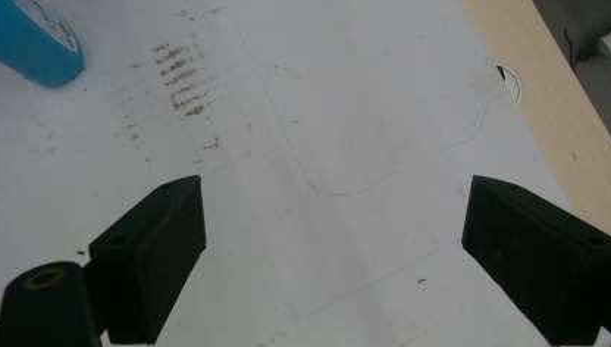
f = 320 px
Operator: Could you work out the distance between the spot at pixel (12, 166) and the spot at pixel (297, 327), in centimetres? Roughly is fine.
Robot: 26 cm.
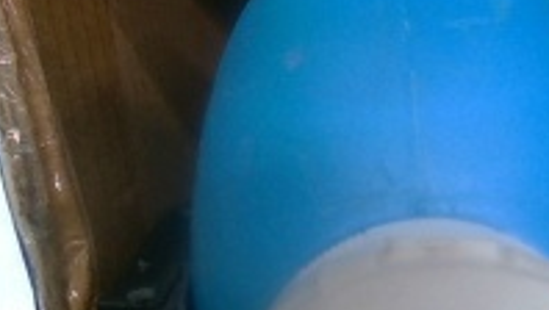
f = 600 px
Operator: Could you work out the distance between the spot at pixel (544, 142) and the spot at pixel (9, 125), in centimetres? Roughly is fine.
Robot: 6 cm.
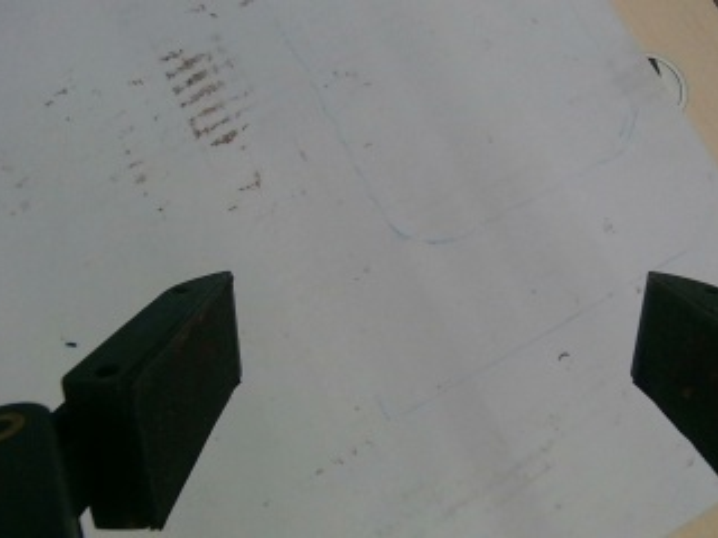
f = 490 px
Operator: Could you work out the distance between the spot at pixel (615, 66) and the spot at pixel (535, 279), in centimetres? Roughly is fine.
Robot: 15 cm.
